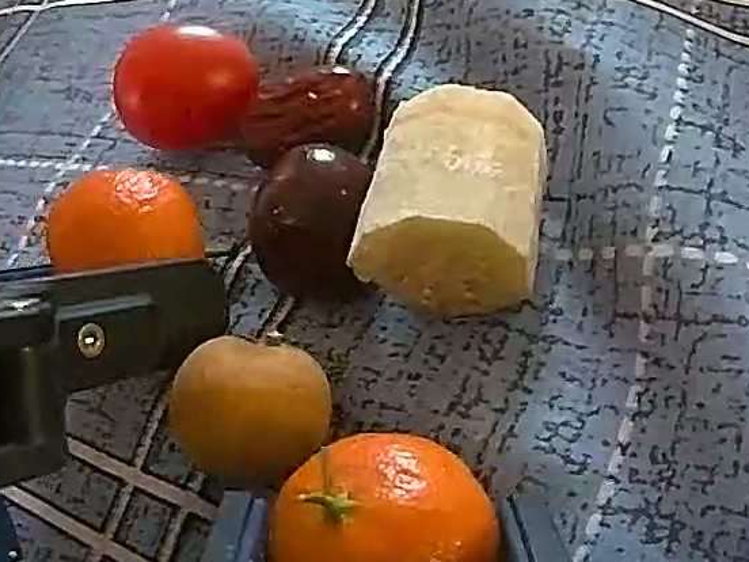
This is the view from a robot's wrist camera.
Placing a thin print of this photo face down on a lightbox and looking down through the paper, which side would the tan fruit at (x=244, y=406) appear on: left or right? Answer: Right.
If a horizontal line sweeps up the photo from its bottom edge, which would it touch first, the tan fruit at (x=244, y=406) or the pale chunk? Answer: The tan fruit.
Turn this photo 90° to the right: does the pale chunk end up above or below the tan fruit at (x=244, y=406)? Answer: Below.
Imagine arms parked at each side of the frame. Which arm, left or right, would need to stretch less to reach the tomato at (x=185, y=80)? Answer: Left.
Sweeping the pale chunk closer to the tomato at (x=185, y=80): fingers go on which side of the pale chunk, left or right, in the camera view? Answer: Right.
